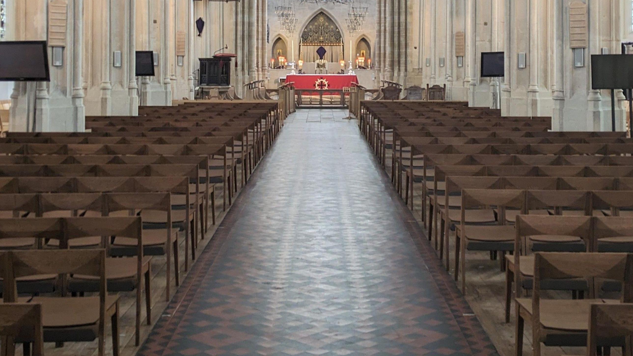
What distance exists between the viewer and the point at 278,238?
10.2m

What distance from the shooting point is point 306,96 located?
48.5 meters

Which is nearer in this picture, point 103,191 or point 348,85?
point 103,191

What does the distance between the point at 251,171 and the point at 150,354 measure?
11384 millimetres

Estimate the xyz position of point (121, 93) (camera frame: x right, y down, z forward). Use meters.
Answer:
(-5.01, -2.16, 22.56)

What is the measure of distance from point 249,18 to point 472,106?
24.1 meters

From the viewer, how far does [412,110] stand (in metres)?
22.8

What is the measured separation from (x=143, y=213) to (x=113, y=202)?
176 centimetres

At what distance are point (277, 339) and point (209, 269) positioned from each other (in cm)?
242

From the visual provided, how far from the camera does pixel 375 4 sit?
179 feet

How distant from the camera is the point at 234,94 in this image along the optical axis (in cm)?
3861

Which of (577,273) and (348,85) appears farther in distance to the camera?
(348,85)

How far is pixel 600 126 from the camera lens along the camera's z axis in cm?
1703

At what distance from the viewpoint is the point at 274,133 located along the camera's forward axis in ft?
84.5

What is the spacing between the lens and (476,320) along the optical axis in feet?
22.2

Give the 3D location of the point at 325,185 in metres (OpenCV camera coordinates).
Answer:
(0.16, 0.13, 15.09)

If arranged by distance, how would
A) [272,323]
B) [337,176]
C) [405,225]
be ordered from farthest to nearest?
[337,176] > [405,225] > [272,323]

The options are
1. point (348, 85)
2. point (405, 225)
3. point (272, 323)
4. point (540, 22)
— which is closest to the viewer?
point (272, 323)

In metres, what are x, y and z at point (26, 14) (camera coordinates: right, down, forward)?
(-5.57, -3.14, 16.90)

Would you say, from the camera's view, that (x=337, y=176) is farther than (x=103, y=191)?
Yes

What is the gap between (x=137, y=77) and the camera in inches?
1036

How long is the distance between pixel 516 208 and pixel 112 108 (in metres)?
16.4

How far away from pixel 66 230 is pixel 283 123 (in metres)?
27.2
